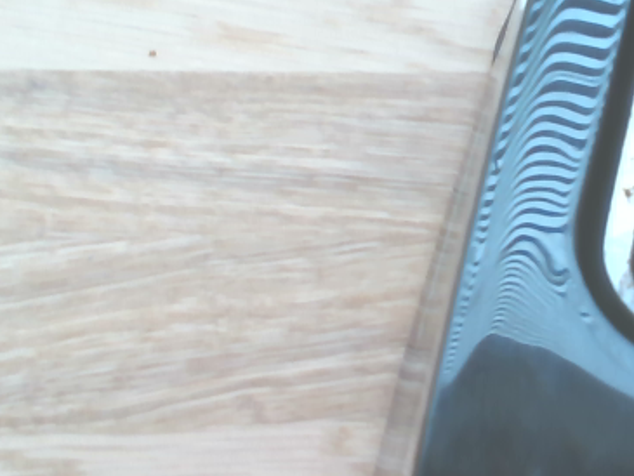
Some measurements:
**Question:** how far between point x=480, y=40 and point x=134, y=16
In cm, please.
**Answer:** 10.0

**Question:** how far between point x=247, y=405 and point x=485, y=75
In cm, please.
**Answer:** 11.6

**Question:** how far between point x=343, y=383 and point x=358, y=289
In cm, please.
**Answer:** 2.5

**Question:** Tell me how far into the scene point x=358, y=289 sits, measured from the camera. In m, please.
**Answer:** 0.277

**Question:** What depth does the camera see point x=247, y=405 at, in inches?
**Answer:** 10.5

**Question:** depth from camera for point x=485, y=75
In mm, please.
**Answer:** 302

